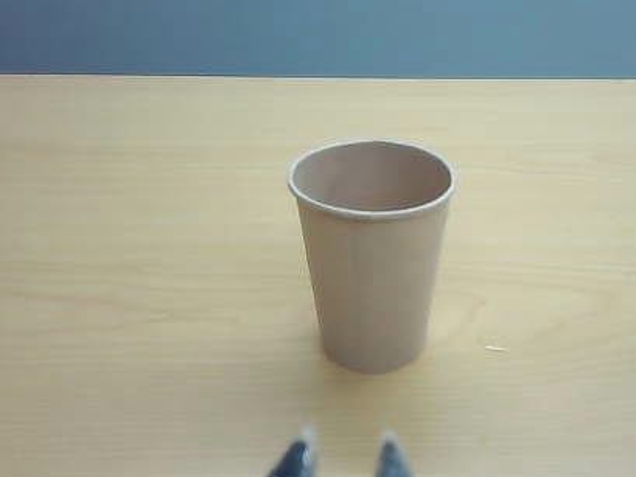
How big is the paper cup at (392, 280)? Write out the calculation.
Actual span ≈ 10.9 cm
Edge pixels: (363, 141), (409, 361)
Span in the image = sqrt((409 - 363)^2 + (361 - 141)^2) = 225 px
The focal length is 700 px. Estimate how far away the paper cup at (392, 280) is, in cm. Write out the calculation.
Depth = focal length * actual span / span in the image = 700 * 10.9 / 225 = 33.9 cm
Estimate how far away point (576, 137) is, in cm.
59.2
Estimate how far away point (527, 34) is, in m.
0.708
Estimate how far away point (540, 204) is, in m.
0.487
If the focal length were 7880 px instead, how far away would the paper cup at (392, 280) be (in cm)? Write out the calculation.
Depth = focal length * actual span / span in the image = 7880 * 10.9 / 225 = 381.7 cm
